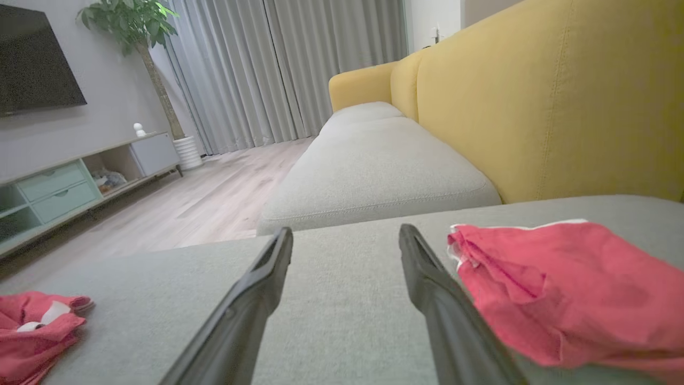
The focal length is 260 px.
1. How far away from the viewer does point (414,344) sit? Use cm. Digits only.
20.5
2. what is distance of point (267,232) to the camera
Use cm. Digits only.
59.9
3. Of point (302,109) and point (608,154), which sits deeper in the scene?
point (302,109)
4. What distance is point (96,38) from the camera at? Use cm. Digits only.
238.4
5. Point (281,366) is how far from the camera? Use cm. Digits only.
21.0
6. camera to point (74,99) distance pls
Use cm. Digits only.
207.9
